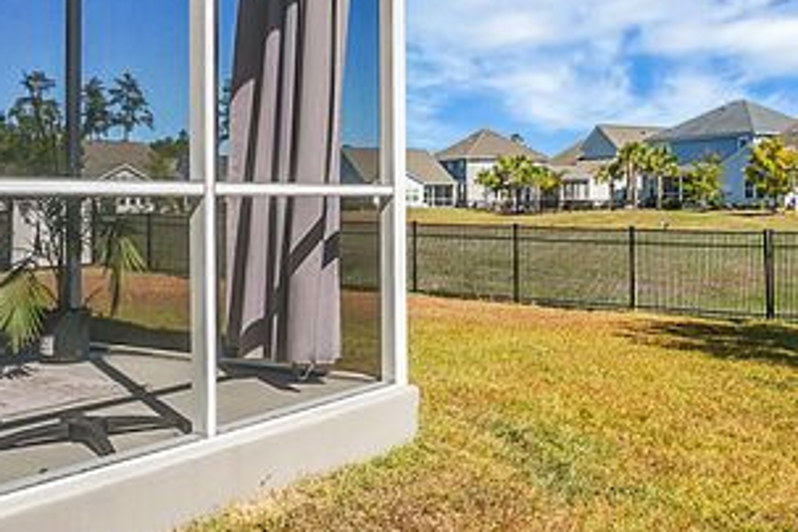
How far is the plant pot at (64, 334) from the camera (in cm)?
442.2
